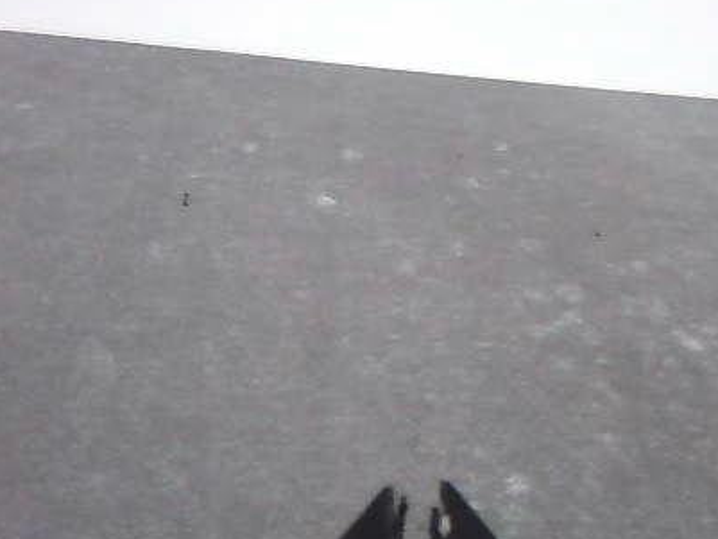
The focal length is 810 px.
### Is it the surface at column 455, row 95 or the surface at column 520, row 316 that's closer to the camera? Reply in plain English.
Checking the surface at column 455, row 95 against the surface at column 520, row 316, the one with less depth is the surface at column 520, row 316.

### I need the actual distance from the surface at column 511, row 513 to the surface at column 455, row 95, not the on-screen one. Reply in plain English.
The segment joining the surface at column 511, row 513 and the surface at column 455, row 95 has a length of 46.7 cm.

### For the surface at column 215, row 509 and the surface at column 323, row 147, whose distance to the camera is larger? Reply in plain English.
Between the surface at column 215, row 509 and the surface at column 323, row 147, the object deeper in the scene is the surface at column 323, row 147.

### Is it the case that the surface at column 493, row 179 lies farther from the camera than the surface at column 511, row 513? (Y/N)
Y

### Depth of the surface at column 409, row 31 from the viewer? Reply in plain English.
The estimated depth of the surface at column 409, row 31 from the camera is 70.9 cm.

